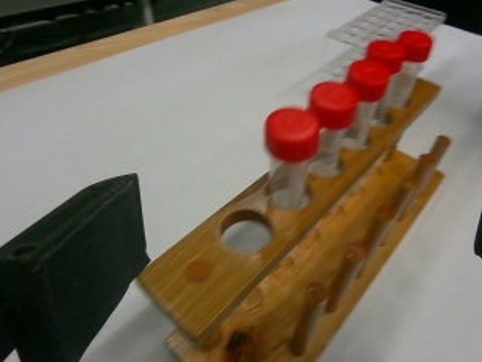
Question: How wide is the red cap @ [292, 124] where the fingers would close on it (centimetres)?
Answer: 1.9 centimetres.

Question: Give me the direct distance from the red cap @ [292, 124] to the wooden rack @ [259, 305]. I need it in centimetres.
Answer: 11.7 centimetres.

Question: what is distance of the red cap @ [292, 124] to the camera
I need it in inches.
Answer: 5.1 inches.

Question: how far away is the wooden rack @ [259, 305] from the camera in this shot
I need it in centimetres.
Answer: 19.5 centimetres.

